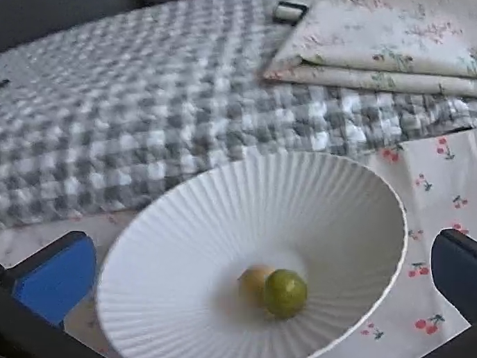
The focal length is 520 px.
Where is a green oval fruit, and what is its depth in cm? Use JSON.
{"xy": [285, 290], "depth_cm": 31.9}
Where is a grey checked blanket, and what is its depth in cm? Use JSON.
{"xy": [111, 110], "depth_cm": 53.6}
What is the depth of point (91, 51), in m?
0.805
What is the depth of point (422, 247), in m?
0.344
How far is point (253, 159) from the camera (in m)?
0.434
